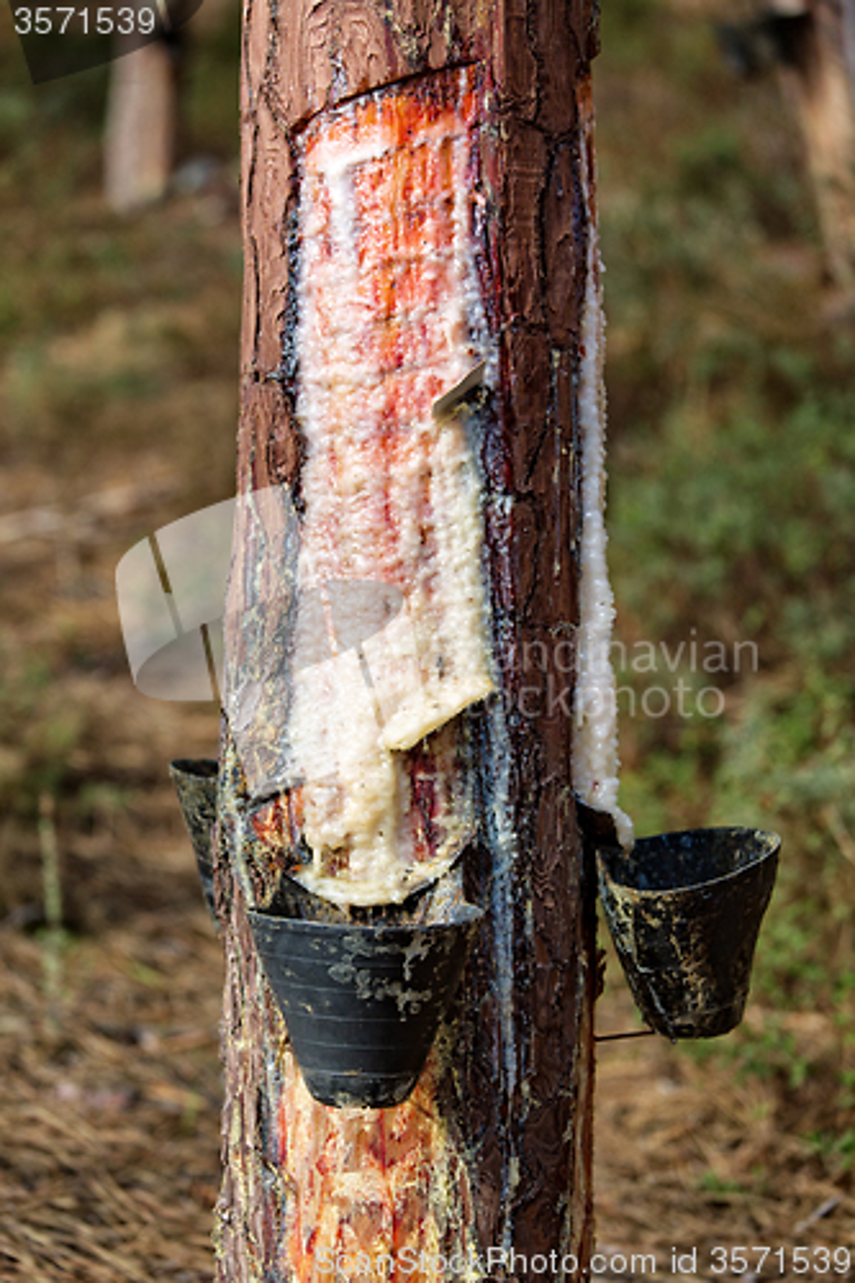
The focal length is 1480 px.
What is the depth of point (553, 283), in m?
0.996
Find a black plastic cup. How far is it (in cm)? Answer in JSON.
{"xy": [363, 999], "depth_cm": 91.6}
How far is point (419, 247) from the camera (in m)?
0.980
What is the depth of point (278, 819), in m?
1.026
